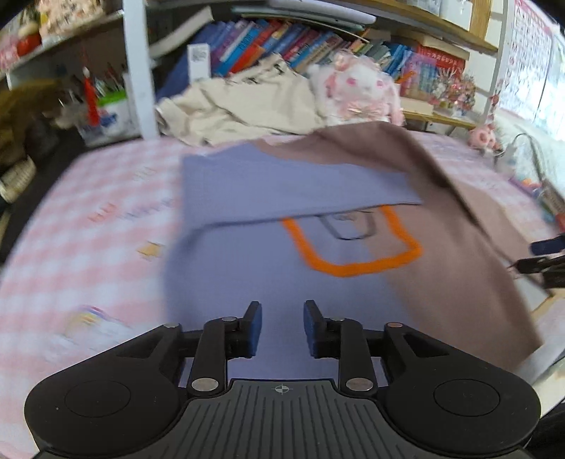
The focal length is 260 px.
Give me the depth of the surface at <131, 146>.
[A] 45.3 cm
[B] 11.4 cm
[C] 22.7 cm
A
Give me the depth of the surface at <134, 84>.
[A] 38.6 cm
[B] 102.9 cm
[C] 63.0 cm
A
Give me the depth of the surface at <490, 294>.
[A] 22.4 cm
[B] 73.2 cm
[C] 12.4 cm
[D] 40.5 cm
A
